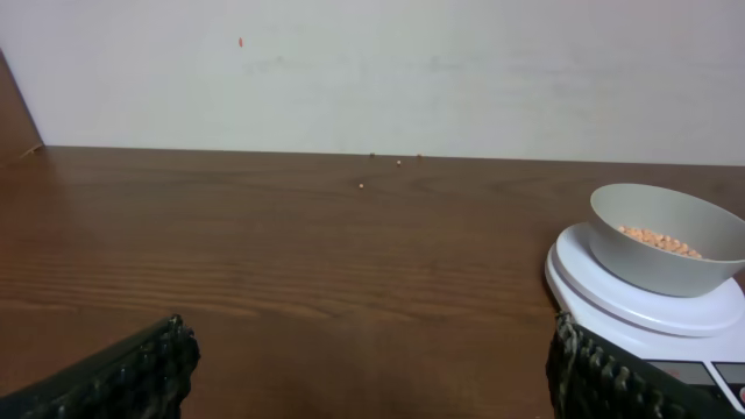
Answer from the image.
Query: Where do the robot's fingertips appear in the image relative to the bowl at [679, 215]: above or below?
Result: The robot's fingertips appear below the bowl at [679, 215] in the image.
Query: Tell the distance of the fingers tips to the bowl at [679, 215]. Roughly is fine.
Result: The fingertips are 38 centimetres from the bowl.
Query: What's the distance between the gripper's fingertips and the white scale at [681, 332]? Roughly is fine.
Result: The white scale is 29 centimetres away.
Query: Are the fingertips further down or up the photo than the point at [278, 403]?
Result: In the photo, the fingertips appear further up.
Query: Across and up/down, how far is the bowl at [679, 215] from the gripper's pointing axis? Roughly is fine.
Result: To line the gripper up with the bowl at [679, 215] in its own frame, it should move 28 centimetres to the right and 9 centimetres down.
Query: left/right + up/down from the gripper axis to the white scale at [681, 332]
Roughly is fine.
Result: Go 23 centimetres to the right and 13 centimetres down.
